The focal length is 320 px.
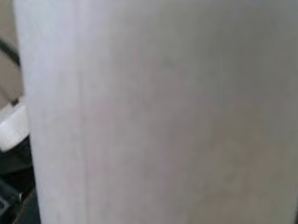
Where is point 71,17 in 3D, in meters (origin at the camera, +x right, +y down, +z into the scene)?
(-0.011, -0.013, 0.044)

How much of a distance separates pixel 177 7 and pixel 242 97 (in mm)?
15

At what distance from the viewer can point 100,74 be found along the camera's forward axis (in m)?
0.045

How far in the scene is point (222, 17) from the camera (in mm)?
44

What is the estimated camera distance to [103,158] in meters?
0.048

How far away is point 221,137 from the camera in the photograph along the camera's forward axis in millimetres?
48

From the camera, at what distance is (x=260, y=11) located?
0.044 metres

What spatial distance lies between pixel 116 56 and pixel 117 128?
0.010 metres

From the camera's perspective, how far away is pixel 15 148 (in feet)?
0.563

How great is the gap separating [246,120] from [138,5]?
22 mm

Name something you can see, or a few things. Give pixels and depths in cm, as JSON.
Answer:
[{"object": "leg", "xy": [173, 144], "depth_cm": 4.7}]

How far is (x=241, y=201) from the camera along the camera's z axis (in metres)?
0.051

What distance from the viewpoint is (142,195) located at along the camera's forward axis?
0.160ft

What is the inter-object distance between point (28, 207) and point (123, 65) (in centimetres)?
4.3

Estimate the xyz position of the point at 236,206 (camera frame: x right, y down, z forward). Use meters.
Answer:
(0.014, 0.015, 0.051)
